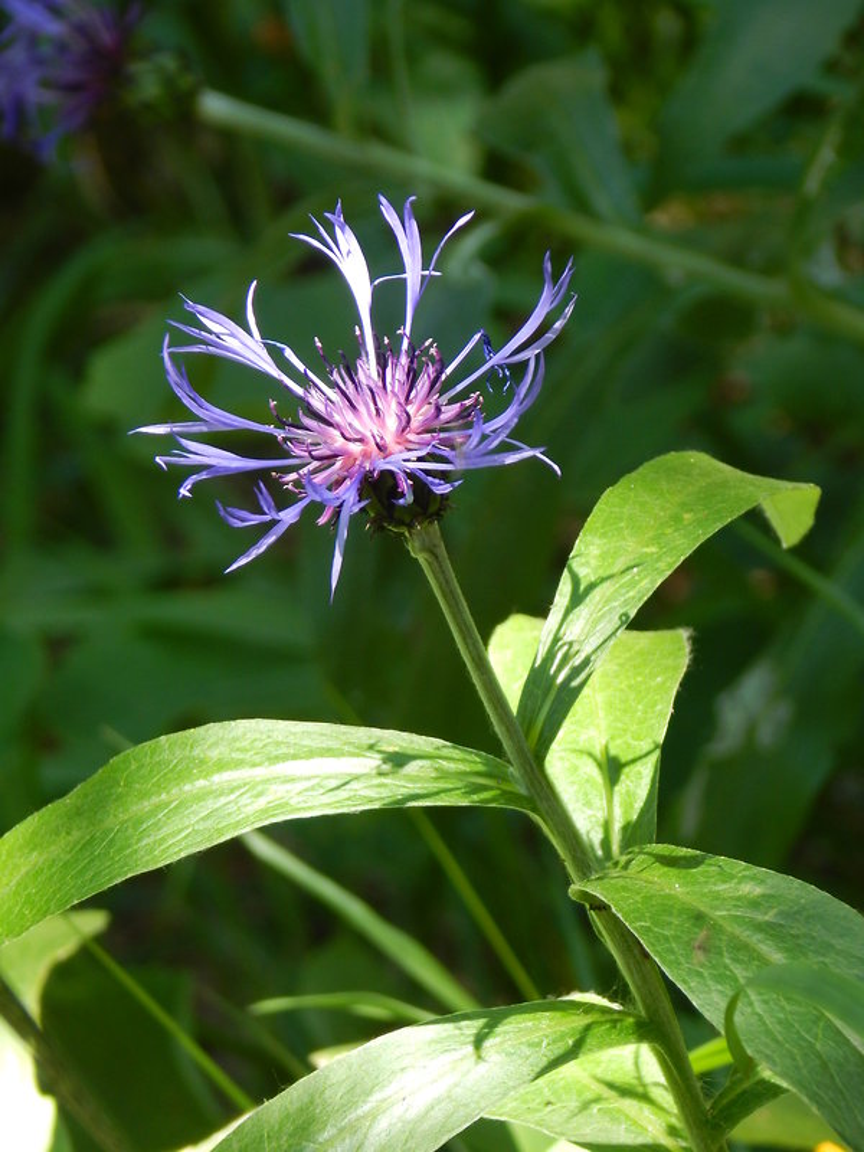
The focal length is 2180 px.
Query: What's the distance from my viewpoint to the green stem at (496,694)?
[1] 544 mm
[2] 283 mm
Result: 2
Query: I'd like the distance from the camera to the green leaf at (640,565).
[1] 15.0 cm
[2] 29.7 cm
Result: 2
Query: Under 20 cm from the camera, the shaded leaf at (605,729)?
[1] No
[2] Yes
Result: 1
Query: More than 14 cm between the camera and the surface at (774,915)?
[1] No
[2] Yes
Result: 2
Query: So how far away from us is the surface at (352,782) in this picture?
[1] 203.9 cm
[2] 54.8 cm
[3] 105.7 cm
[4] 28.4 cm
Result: 4
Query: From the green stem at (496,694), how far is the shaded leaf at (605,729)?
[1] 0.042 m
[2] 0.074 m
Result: 1
